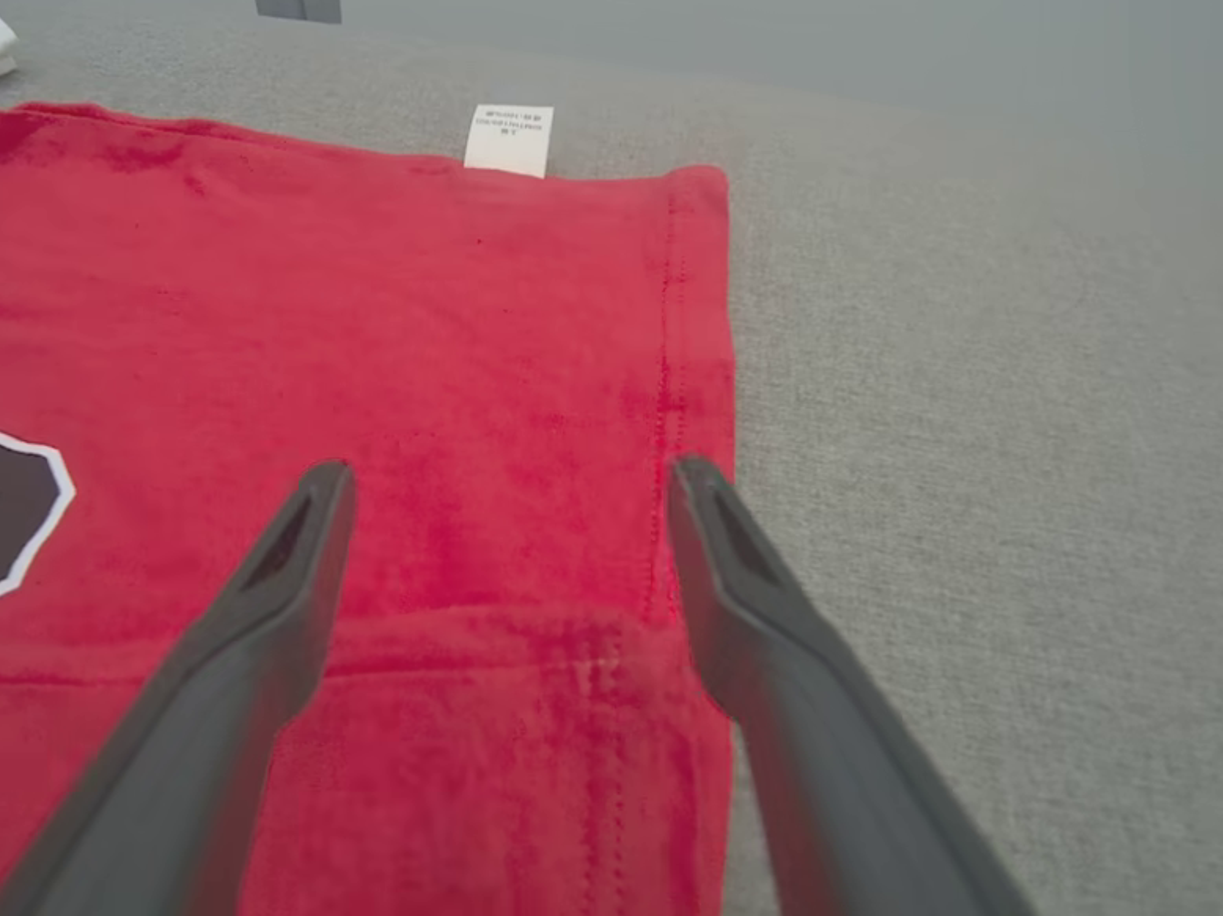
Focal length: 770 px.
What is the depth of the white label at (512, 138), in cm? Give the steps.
Actual size ≈ 2.7 cm
Edges: (468, 133), (548, 142)
Size in the image = sqrt((548 - 468)^2 + (142 - 133)^2) = 81 px
Depth = focal length * actual size / size in the image = 770 * 2.7 / 81 = 25.7 cm
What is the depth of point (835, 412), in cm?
19.2
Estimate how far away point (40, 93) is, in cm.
28.4
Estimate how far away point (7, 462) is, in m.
0.164
